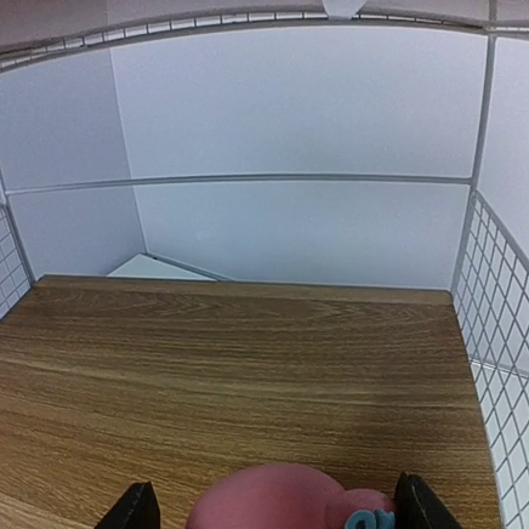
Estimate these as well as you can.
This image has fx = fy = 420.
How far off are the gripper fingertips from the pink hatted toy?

roughly 3 centimeters

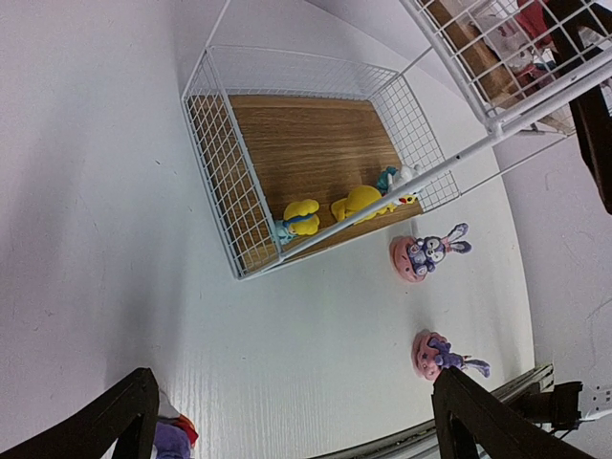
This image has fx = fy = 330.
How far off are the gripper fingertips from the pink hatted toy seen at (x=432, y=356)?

roughly 32 centimeters

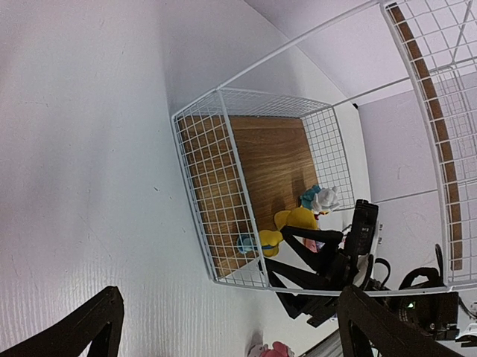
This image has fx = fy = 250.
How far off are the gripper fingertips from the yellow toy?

roughly 26 centimeters

